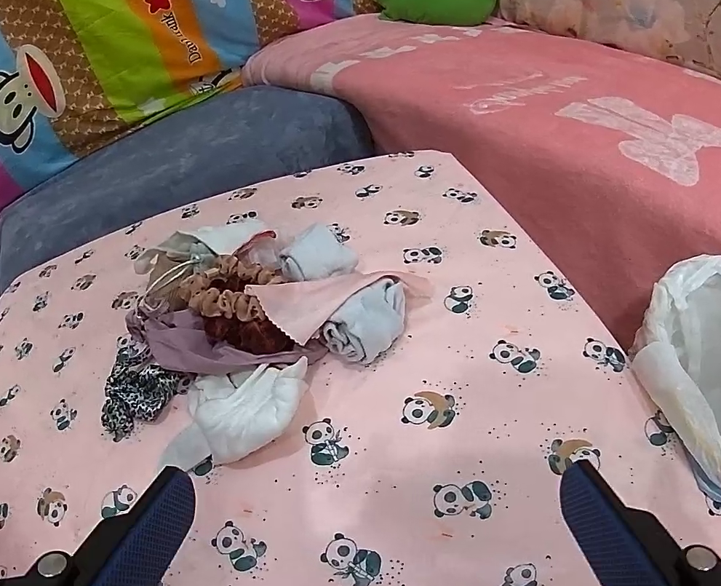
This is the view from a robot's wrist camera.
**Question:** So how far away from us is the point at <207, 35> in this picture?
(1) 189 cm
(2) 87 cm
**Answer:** (2) 87 cm

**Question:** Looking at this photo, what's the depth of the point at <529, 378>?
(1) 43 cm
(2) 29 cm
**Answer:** (2) 29 cm

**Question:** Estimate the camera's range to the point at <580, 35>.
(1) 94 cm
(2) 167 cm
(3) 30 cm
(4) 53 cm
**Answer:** (1) 94 cm

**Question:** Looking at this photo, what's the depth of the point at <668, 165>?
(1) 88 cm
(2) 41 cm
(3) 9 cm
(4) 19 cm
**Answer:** (2) 41 cm

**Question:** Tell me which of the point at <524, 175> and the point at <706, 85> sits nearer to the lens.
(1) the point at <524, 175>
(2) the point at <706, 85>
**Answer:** (1) the point at <524, 175>

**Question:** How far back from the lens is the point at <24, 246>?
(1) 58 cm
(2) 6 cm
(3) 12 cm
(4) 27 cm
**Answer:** (1) 58 cm

